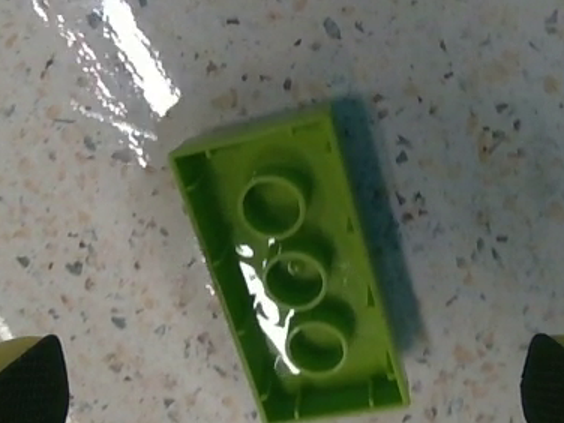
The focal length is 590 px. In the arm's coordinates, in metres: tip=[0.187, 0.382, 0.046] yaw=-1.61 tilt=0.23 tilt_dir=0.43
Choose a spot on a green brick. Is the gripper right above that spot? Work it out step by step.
Green brick: pixel (264, 185)
Where the gripper would land: (306, 290)
Offset right in the picture ≈ -0.009 m
Offset up in the picture ≈ 0.021 m
Picture right, in the arm's axes = (cos(yaw), sin(yaw)) = (cos(-1.61), sin(-1.61)) = (-0.039, -0.999)
Picture up, in the arm's axes = (-sin(yaw), cos(yaw)) = (0.999, -0.039)
Move = offset right × picture right + offset up × picture up = -0.009 × (-0.039, -0.999) + 0.021 × (0.999, -0.039) = (0.021, 0.008) m
New position = tip + move = (0.187, 0.382) + (0.021, 0.008) = (0.208, 0.390) m
Length of the move = √(0.021² + 0.008²) = 0.022 m
Lined up (within 0.02 m)? 0.022 ≥ 0.02, so no
